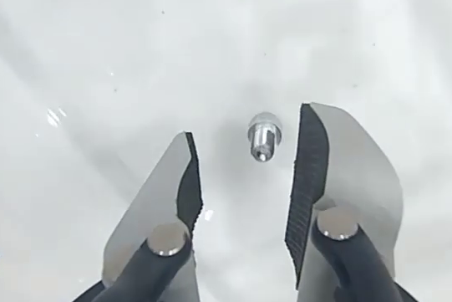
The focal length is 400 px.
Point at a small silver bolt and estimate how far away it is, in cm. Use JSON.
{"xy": [260, 137], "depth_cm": 15.2}
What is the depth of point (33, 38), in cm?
14.3
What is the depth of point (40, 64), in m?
0.148
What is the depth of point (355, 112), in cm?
15.2
